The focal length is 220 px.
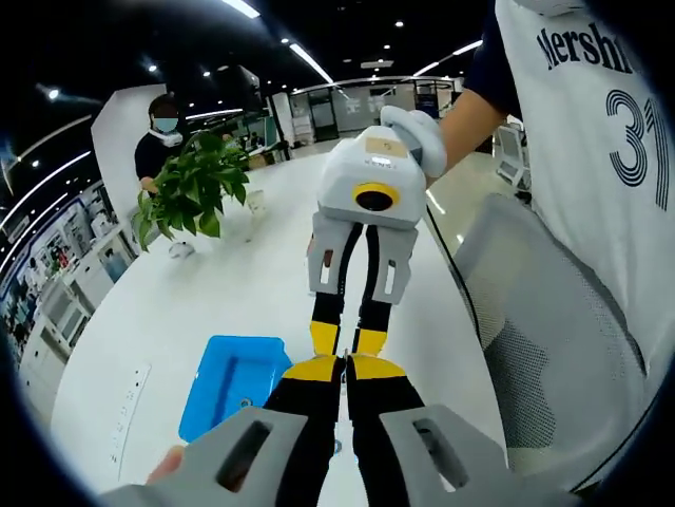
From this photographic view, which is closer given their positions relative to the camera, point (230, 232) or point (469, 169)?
point (230, 232)

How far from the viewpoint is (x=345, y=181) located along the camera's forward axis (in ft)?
0.407

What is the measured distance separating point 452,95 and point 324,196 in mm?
5344

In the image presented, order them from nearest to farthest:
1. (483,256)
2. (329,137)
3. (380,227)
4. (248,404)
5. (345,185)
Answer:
(345,185) → (380,227) → (248,404) → (483,256) → (329,137)

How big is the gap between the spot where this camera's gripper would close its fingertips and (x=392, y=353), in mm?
183

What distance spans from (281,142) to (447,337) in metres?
1.774

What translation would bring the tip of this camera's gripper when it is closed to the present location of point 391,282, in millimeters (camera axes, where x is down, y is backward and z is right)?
(-37, -51, 35)

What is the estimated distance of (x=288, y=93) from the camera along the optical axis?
16.889 feet

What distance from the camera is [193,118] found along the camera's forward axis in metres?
3.730

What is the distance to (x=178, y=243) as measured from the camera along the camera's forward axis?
589 millimetres

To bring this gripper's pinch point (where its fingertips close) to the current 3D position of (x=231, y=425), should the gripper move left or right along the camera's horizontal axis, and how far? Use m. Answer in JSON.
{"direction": "left", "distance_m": 0.035}

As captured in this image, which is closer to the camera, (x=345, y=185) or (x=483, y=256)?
(x=345, y=185)

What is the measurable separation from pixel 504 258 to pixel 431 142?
0.249 meters

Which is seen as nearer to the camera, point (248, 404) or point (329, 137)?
point (248, 404)

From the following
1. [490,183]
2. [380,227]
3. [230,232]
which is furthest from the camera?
[490,183]

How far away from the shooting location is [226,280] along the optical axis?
466 millimetres

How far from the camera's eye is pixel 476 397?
0.622 ft

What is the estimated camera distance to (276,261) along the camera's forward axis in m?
0.494

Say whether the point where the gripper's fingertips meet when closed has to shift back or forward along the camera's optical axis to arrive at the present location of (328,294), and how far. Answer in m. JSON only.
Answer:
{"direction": "forward", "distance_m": 0.047}

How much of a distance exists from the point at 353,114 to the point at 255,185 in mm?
5663

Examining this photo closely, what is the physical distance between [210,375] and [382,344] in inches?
9.84

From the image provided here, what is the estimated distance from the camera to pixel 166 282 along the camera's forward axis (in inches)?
19.86

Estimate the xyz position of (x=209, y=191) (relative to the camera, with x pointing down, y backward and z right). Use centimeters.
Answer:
(-15.8, -46.9, -33.0)

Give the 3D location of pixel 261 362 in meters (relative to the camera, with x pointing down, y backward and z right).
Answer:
(0.157, -0.283, -0.118)

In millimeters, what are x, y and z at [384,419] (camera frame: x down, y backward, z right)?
(48, -51, 12)

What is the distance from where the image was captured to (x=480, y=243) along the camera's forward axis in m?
0.321

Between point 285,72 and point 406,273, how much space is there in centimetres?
595.8
